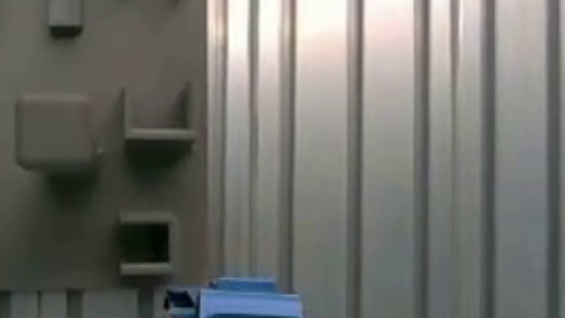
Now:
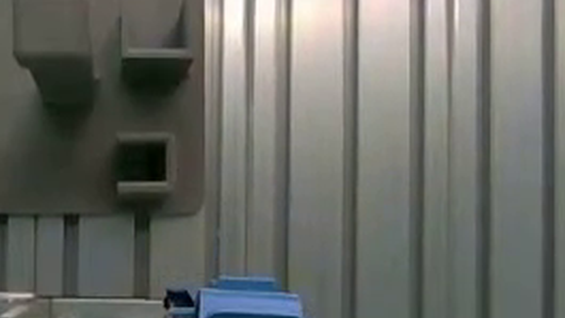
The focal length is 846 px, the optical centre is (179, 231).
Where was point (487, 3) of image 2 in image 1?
[492, 73]
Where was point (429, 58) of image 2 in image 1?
[433, 126]
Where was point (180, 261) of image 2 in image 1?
out of view
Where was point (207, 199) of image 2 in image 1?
[211, 273]
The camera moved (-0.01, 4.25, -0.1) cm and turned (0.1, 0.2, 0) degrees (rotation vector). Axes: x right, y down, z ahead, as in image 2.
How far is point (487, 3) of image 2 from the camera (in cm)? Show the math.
Same point in image 1: (492, 73)
Lens distortion: small
With the camera's turn undone = (492, 73) rotated by (-0.1, -0.2, 0) degrees = (489, 75)
Shift in y = 75 − 3 = 72 px
Pixels from centre = 75 − 231 = -156 px
Depth = (focal length × move down − pixels from centre × move ahead) / shift = (846 × 4.25 − (-156) × (-0.1)) / 72 = (3595.5 − 15.6) / 72 = 3579.9 / 72 = 49.7 cm
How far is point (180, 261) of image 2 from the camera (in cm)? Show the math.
Same point in image 1: out of view, so can't triangulate
Depth ≈ 47.8 cm
